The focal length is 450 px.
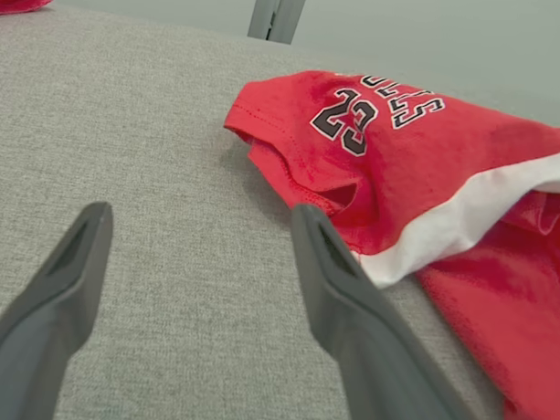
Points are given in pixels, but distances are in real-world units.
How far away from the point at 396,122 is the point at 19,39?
0.861 ft

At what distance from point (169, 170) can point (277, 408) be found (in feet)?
0.417

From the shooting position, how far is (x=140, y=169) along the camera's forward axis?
22.5 centimetres

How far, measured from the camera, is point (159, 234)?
19.9cm

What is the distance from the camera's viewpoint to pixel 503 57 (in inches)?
33.19

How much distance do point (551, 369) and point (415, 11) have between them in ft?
2.227

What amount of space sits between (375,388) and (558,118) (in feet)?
1.533

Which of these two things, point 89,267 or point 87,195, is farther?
point 87,195

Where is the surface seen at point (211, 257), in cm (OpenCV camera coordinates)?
(-3.1, 2.2, 20.0)

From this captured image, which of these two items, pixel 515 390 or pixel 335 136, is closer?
pixel 515 390

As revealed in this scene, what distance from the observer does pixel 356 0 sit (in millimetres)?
719

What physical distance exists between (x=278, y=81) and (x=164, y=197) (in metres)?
0.091

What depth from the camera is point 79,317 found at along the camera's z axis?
7.7 cm

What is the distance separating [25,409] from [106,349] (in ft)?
0.343

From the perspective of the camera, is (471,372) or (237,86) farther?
(237,86)

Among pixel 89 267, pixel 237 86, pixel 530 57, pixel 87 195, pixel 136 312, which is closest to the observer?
pixel 89 267

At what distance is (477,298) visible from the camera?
8.60 inches

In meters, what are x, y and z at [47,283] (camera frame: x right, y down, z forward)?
(-0.041, 0.013, 0.074)

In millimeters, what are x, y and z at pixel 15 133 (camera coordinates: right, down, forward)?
(-139, -41, 215)

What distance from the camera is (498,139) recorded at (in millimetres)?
208

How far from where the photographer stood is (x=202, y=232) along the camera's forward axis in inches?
8.20

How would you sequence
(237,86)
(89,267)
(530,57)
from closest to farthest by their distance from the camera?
(89,267) → (237,86) → (530,57)

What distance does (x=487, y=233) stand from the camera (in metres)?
0.228
